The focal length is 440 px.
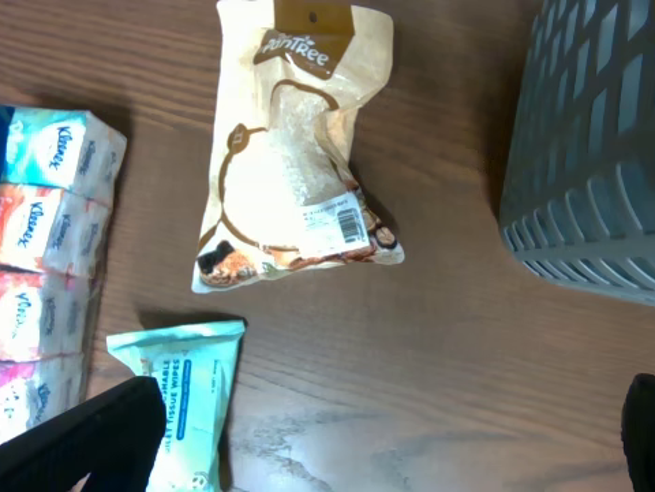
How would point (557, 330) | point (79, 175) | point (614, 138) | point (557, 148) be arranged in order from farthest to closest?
point (557, 330)
point (79, 175)
point (557, 148)
point (614, 138)

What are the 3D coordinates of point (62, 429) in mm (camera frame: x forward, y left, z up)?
(76, 43, -30)

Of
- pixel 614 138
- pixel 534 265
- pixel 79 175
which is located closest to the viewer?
pixel 614 138

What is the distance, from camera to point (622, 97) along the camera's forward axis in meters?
0.139

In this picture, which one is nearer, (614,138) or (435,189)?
(614,138)

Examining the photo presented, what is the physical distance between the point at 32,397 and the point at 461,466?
0.963 feet

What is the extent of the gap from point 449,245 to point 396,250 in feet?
0.175

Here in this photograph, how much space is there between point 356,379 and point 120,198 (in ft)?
0.745

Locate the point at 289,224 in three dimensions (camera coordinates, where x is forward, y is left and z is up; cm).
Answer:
(32.0, 2.5, 1.5)

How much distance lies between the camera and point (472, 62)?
36.0 cm

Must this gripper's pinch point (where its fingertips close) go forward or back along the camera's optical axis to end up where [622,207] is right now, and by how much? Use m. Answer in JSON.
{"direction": "forward", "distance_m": 0.045}

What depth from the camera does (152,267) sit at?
34.9cm

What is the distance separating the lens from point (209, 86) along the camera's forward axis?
1.195 feet

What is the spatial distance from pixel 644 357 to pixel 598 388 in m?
0.047

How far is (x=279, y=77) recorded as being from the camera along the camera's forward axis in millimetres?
318

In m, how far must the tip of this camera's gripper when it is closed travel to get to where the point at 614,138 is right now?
0.124

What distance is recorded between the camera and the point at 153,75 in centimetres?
36.7

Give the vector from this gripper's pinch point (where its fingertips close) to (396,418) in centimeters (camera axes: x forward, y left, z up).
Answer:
(23.6, -4.4, -9.7)

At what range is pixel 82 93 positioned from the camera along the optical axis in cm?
36.7

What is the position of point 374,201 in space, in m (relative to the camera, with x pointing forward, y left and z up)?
(0.349, -0.038, 0.035)

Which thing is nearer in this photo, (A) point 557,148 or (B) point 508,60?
(A) point 557,148

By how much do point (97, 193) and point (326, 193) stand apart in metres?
0.161

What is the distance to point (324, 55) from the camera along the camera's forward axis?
317 mm

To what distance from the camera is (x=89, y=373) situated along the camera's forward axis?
0.342 meters

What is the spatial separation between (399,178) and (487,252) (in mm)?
92

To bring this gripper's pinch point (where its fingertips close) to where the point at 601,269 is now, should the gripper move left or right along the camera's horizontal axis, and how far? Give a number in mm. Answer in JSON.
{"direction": "right", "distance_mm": 112}
